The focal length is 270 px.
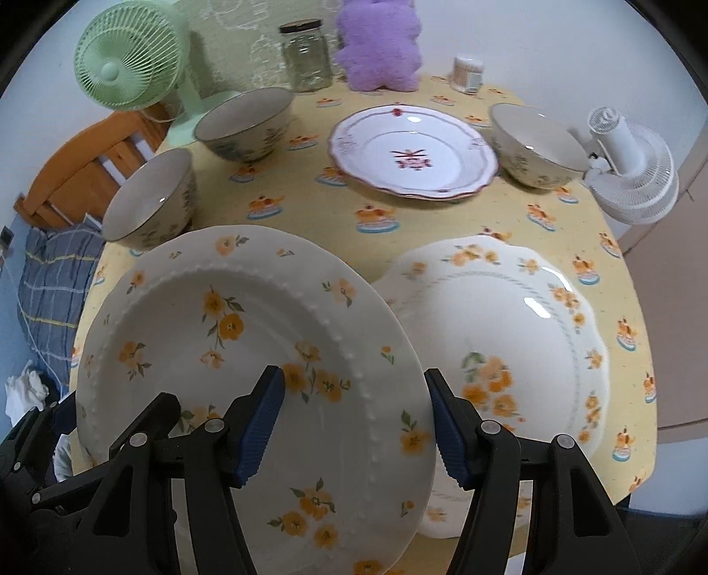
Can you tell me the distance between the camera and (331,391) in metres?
0.11

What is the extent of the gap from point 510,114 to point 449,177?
12.7 centimetres

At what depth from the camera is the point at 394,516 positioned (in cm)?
8.0

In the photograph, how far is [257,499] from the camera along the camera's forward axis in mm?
106

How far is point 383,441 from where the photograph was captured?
9.2 cm

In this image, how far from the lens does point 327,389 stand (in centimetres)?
11.3

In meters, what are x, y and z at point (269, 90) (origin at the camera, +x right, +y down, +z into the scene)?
(-0.106, -0.276, 0.261)

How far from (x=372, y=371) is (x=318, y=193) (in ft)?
0.71

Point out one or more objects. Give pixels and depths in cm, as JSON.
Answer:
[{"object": "red-patterned plate", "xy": [416, 150], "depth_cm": 27.4}, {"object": "scalloped floral plate", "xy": [522, 335], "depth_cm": 17.7}]

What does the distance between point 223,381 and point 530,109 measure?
413mm

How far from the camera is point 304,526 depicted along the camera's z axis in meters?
0.10

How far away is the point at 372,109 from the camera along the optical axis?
0.898 ft

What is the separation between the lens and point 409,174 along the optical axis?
0.843 ft

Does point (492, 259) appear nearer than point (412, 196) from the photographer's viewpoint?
Yes

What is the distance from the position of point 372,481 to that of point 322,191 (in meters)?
0.26

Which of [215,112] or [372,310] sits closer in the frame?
[372,310]

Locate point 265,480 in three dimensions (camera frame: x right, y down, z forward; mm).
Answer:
(-43, 88, 110)
